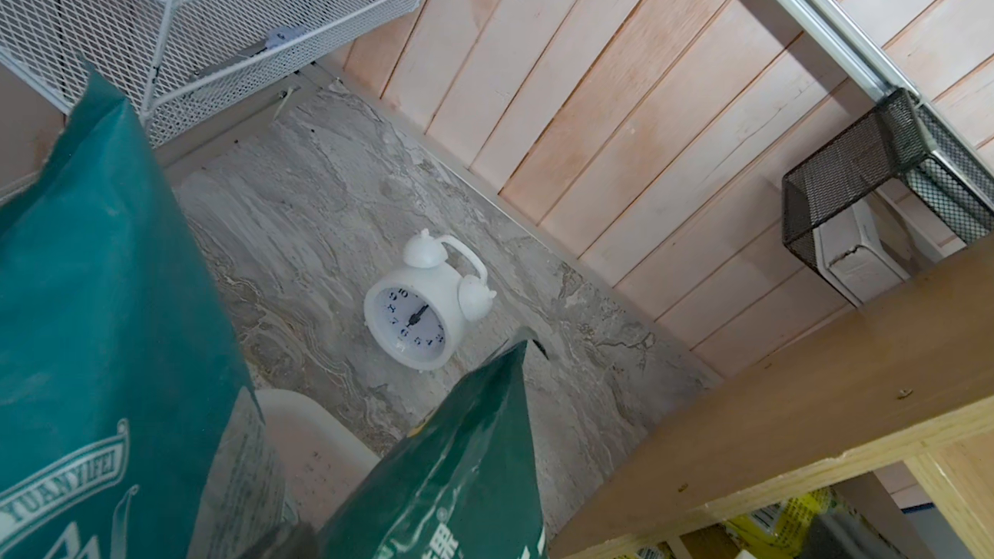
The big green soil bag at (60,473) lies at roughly 10.8 centimetres from the camera.
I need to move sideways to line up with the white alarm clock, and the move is 11.4 centimetres to the left.
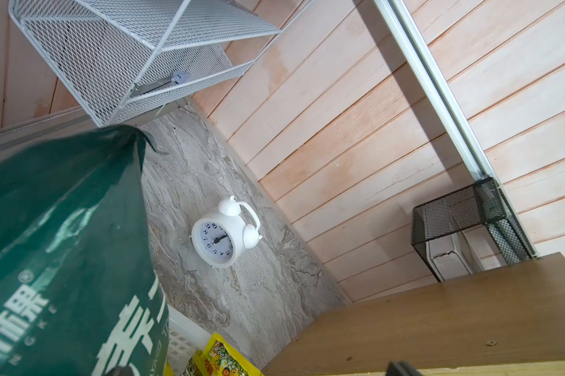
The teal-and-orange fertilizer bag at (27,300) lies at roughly 7.1 centimetres from the camera.
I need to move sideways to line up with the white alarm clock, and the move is 5.8 centimetres to the left.
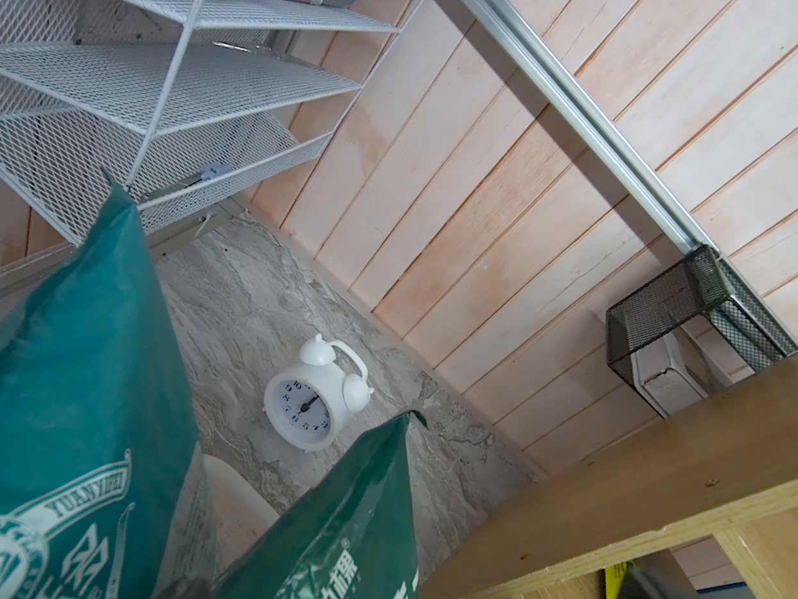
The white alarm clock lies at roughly 43.0 centimetres from the camera.
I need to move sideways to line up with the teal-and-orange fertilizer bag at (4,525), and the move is 9.4 centimetres to the left.
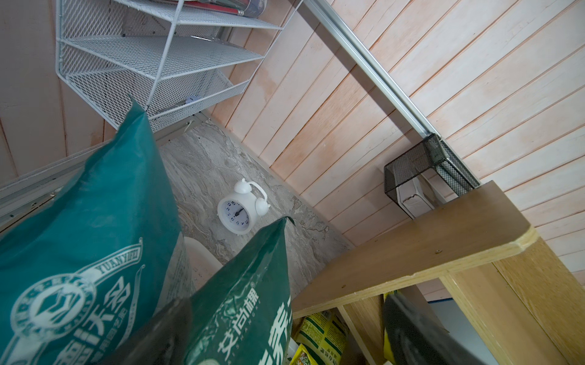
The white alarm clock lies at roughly 42.2 centimetres from the camera.
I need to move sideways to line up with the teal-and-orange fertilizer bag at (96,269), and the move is 9.1 centimetres to the left.
